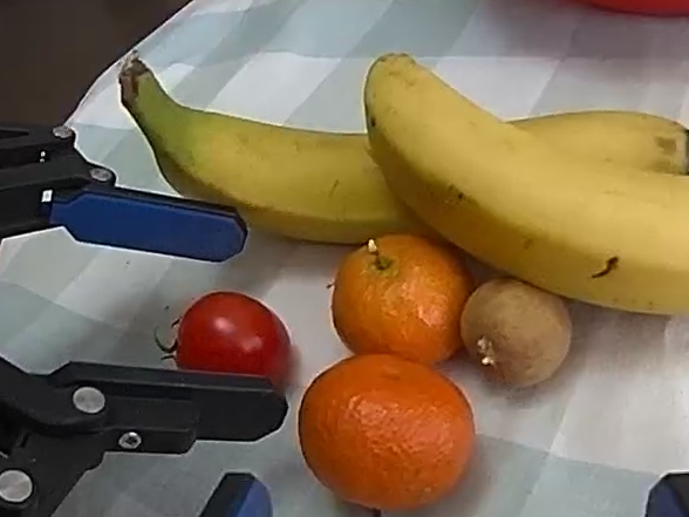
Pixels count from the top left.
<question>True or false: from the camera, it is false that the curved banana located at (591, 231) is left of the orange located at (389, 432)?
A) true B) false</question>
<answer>A</answer>
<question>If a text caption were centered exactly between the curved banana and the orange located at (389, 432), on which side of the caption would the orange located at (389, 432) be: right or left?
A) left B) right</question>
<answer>A</answer>
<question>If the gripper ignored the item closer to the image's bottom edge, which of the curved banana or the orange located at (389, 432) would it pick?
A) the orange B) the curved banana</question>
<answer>B</answer>
